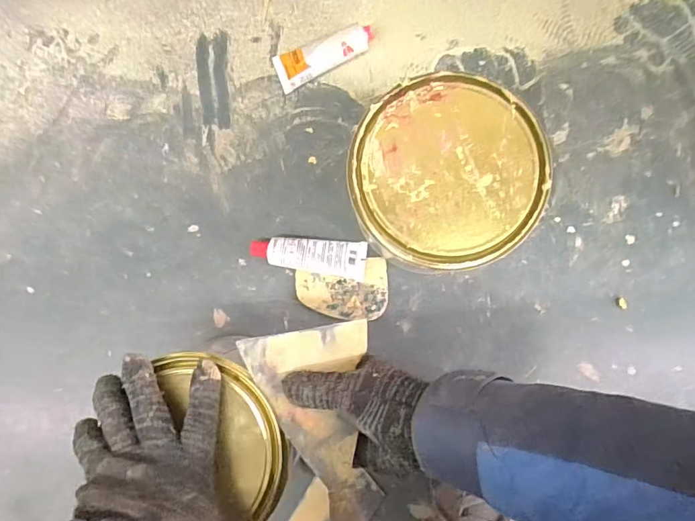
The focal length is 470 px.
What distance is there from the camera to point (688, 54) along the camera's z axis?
520 millimetres

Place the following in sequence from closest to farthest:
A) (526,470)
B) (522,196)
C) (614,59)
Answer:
1. (526,470)
2. (522,196)
3. (614,59)

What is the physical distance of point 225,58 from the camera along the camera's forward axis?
0.54 meters

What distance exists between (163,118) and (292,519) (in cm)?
47.0

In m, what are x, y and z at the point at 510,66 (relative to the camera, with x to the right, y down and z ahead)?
(0.180, -0.214, 0.523)

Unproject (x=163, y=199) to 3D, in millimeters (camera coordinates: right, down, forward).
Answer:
(-208, -69, 535)

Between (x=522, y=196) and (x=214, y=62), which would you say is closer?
(x=522, y=196)

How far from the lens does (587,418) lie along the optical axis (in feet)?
0.95

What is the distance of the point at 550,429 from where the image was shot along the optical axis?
0.30 meters

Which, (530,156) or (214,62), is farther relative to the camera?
(214,62)

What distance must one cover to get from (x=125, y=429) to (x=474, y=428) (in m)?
0.26

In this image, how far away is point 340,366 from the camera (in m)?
0.41

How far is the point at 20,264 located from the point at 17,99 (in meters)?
0.19

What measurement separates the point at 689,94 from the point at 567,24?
153 mm

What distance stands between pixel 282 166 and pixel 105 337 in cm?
27.5

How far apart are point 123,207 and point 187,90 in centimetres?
15.1

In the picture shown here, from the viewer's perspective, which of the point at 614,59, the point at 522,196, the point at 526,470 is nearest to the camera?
the point at 526,470

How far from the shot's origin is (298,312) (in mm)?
522

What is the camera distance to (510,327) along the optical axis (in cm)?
50.7

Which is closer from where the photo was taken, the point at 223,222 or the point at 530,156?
the point at 530,156

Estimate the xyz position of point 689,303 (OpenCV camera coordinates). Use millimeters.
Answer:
(361, 46, 501)

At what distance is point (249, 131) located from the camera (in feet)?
1.75

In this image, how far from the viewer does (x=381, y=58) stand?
0.53 metres
